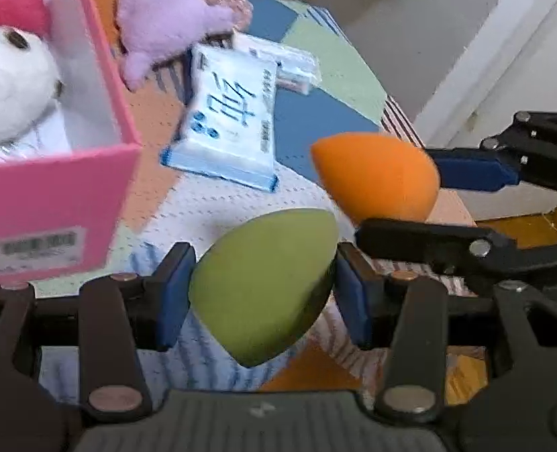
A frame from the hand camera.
How do the spot at pixel <107, 4> and the spot at pixel <26, 171> compare, which is closer to the camera? the spot at pixel <26, 171>
The spot at pixel <19, 75> or the purple plush: which one is nearer the camera? It may not be in the frame, in which case answer 'not visible'. the spot at pixel <19, 75>
Give the pixel coordinates of the green egg-shaped sponge. It may not be in the frame, in which case answer 'not visible'. <267, 284>
